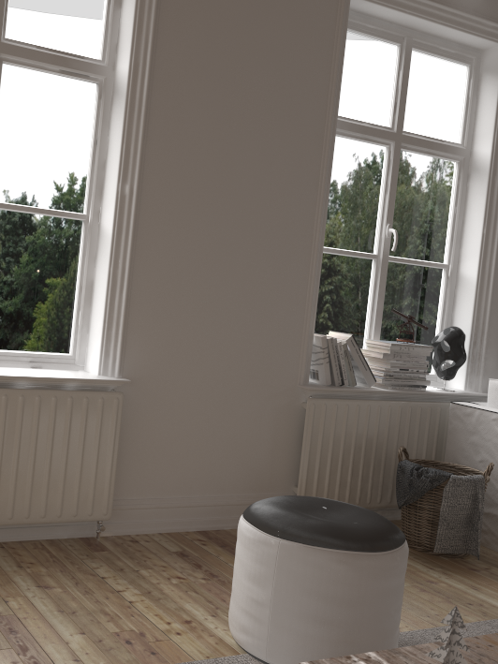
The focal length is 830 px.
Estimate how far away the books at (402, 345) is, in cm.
423.6
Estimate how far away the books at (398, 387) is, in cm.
425.6
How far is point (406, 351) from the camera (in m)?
4.239
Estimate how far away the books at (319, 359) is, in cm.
402.2
